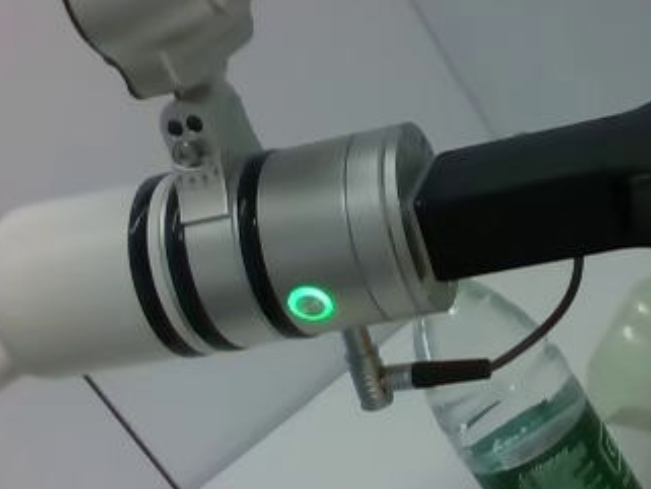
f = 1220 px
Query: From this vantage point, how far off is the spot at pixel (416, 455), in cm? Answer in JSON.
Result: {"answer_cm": 76.9}
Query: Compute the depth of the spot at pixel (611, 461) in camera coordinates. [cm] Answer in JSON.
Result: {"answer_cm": 50.7}
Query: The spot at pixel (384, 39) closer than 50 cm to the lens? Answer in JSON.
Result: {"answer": false}
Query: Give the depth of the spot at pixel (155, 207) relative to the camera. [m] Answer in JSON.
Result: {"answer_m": 0.406}
